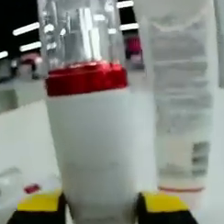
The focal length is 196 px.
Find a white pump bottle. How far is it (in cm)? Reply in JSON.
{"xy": [87, 136], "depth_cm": 8.4}
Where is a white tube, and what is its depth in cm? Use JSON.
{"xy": [176, 85], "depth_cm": 12.0}
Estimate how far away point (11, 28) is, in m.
4.706
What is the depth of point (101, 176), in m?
0.088
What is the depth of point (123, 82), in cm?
8.6
